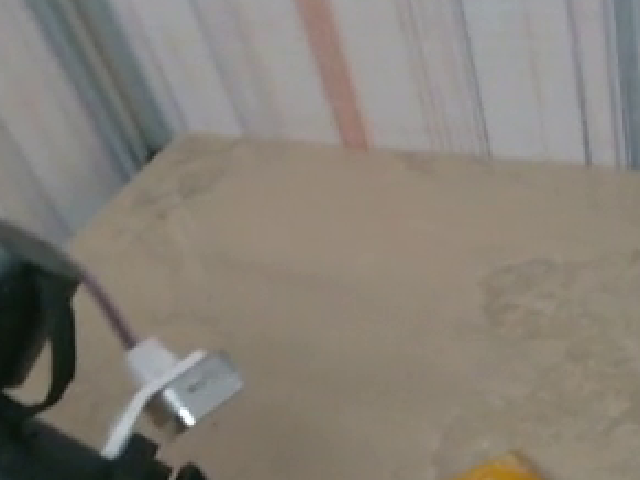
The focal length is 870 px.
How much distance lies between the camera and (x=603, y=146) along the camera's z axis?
2.304ft

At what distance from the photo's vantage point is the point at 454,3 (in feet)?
2.278

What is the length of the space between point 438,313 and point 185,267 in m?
0.258

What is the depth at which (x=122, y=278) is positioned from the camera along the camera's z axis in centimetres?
80.6

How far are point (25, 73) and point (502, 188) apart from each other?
504mm

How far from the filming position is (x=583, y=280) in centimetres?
61.9

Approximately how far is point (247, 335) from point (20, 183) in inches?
14.55

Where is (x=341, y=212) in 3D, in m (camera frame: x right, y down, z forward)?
(0.019, -0.023, 0.778)

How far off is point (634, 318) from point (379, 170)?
0.988ft

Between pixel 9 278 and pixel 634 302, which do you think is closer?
pixel 9 278

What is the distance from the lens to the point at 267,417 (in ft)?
1.997

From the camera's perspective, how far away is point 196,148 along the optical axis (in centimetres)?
95.7

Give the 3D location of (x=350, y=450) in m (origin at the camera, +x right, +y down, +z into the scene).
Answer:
(0.020, 0.139, 0.562)

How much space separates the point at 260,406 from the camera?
2.029 feet

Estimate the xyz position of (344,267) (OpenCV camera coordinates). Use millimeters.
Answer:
(19, 24, 714)

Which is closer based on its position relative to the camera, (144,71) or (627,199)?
(627,199)

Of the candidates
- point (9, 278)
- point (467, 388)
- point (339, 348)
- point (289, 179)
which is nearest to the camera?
point (9, 278)

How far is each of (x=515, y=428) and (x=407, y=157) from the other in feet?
1.108

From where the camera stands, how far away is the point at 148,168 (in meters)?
0.957

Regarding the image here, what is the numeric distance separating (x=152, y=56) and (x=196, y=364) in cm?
58.9

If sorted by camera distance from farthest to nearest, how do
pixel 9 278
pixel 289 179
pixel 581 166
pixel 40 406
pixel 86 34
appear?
1. pixel 86 34
2. pixel 289 179
3. pixel 581 166
4. pixel 40 406
5. pixel 9 278

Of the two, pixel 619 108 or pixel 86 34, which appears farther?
pixel 86 34

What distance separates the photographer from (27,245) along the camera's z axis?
37.3cm
